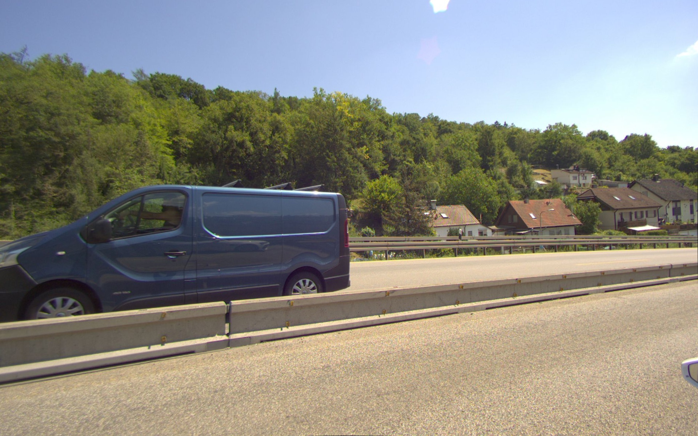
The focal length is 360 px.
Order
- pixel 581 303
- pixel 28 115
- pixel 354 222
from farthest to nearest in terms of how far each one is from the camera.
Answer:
pixel 28 115 > pixel 581 303 > pixel 354 222

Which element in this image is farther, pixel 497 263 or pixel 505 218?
pixel 505 218

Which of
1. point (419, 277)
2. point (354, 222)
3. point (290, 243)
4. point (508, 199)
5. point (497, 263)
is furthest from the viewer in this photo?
point (508, 199)

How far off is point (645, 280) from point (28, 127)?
57.0m

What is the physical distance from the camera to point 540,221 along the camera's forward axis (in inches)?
2333

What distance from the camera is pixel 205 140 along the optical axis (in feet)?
218

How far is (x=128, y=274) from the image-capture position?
456cm

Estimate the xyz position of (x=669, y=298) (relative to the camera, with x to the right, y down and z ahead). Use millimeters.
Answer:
(6637, 1557, 7472)

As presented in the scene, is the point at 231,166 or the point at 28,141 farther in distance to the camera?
the point at 231,166

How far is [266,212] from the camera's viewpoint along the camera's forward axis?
5467 mm

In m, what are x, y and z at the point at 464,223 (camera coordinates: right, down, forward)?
(17.61, 0.42, 55.89)

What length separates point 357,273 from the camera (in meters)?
6.24

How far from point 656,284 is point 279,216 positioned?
9.76 meters

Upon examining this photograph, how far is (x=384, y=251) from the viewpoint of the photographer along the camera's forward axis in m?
6.53

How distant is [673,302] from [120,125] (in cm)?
5561

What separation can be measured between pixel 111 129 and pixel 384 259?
5181 cm

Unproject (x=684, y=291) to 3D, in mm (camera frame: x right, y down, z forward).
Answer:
(7674, 1575, 8244)

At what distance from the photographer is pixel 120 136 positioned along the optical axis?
45.8m

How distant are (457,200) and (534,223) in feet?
44.8

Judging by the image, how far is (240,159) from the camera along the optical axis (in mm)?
69874

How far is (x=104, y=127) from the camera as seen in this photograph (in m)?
44.8

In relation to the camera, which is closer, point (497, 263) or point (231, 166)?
point (497, 263)

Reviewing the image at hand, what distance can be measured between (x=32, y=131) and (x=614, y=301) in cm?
5403
